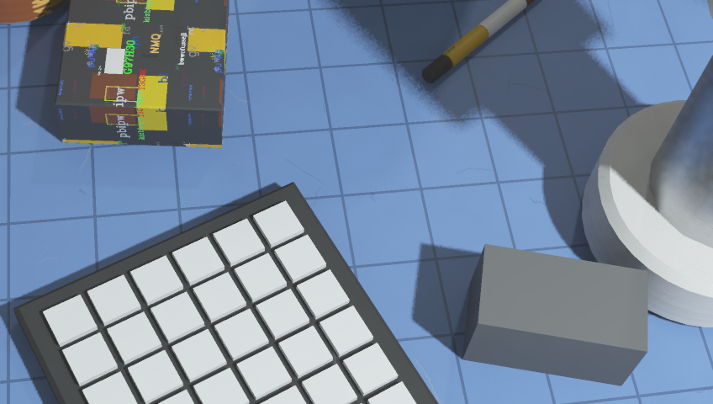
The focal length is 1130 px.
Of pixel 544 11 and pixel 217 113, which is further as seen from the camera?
pixel 544 11

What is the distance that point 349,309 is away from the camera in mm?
465

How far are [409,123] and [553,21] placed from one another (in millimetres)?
103

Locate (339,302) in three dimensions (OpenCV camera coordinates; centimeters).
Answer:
(-0.7, 4.1, 46.7)

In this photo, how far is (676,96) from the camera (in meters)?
0.56

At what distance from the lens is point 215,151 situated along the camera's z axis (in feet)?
1.71

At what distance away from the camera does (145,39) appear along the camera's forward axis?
511 mm

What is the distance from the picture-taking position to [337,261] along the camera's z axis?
0.48m

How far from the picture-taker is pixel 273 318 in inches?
18.11

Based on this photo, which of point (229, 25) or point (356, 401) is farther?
point (229, 25)

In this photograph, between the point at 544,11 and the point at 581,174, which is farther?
the point at 544,11

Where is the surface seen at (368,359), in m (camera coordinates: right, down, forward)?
(0.005, 0.063, 0.455)

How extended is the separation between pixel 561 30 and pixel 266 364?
0.794 ft

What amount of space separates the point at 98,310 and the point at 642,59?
298mm

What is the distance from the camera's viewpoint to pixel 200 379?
17.59 inches

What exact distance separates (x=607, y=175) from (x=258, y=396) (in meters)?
0.18

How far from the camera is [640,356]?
0.45m
